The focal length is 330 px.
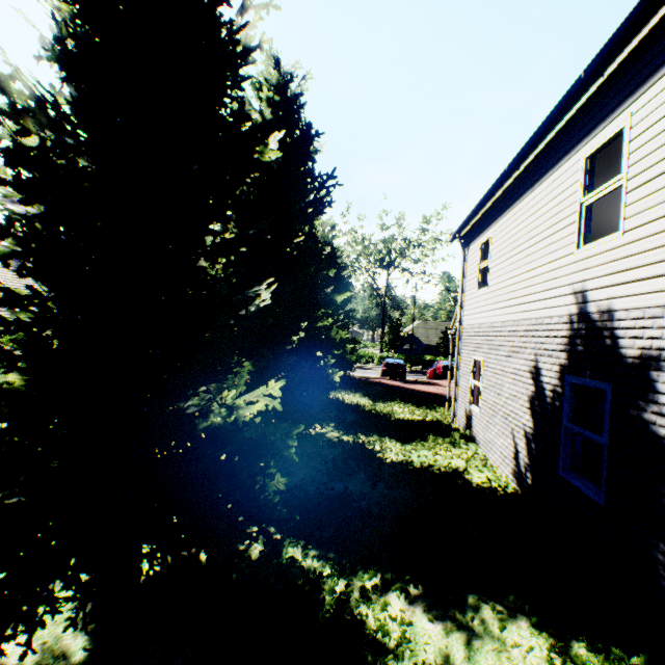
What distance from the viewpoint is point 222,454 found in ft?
15.5

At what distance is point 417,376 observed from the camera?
3816cm

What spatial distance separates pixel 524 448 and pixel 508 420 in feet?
2.88

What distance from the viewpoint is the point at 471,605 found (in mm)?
4094

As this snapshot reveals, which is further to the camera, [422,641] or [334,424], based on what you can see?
[334,424]

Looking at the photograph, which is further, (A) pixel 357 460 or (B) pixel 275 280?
(B) pixel 275 280

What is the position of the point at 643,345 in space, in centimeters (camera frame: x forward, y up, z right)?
(385, -15, 360)

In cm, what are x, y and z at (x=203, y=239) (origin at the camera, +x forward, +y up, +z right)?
(418, 117, -163)

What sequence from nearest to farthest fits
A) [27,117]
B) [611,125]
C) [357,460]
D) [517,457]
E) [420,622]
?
[27,117], [420,622], [611,125], [517,457], [357,460]

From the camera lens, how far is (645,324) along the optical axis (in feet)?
12.6

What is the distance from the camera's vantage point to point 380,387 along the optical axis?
55.9 feet

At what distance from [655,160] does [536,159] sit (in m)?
3.25

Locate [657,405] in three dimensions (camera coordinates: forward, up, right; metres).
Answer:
(3.62, -0.80, 3.53)

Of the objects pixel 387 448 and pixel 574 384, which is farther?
pixel 387 448

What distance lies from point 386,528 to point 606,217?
399 inches

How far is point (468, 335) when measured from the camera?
1087cm

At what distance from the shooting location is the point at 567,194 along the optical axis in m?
5.61

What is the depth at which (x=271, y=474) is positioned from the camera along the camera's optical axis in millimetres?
4188

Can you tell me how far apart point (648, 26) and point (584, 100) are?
118 cm

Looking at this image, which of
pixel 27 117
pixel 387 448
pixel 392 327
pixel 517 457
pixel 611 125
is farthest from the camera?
pixel 392 327

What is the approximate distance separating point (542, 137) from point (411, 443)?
8090 millimetres

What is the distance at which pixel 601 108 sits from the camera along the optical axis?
489 cm

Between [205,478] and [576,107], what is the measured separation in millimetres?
7849
